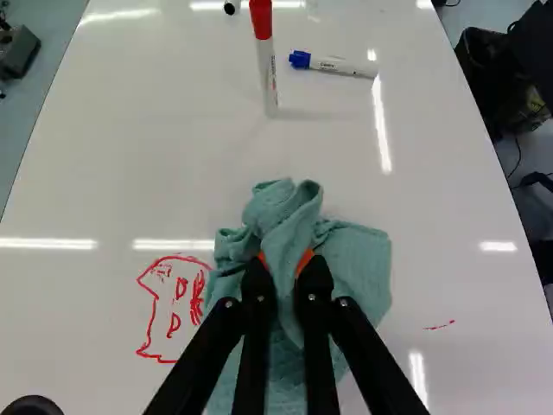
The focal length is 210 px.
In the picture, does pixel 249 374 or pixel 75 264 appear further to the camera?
pixel 75 264

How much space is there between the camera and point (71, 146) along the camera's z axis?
25.5 centimetres

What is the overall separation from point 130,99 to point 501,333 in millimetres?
507

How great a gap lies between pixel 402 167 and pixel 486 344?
195 mm

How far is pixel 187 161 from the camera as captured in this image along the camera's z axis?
247 millimetres

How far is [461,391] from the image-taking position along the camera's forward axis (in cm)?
17.9

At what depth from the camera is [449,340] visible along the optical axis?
0.627ft

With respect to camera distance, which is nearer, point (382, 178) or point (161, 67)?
point (382, 178)

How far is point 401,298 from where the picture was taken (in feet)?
0.66

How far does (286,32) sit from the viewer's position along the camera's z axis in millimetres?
309

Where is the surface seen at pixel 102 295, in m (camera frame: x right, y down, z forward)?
(-0.184, 0.080, 0.204)

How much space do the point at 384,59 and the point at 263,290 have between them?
35.6 cm

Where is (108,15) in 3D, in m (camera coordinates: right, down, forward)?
(-0.297, -0.339, 0.328)

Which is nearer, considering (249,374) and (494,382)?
(249,374)

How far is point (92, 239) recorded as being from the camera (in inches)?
8.70

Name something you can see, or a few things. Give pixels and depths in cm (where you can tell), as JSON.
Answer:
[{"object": "crumpled green cloth towel", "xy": [361, 261]}, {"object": "red ink drawing", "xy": [156, 297], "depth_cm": 20.3}, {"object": "glossy white table", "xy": [129, 164], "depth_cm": 24.6}]

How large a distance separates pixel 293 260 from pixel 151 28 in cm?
43.3

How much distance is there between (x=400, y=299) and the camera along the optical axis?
20.2 centimetres
